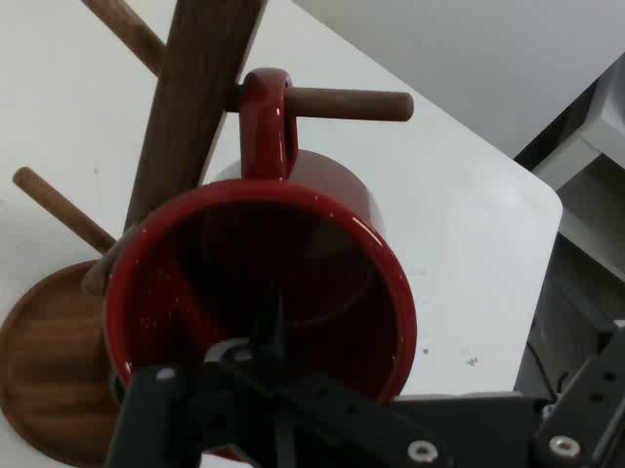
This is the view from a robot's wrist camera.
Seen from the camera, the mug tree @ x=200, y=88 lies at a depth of 17 centimeters.
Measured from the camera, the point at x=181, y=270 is 22 centimeters away.
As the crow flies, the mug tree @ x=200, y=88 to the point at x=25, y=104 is 39 centimeters.
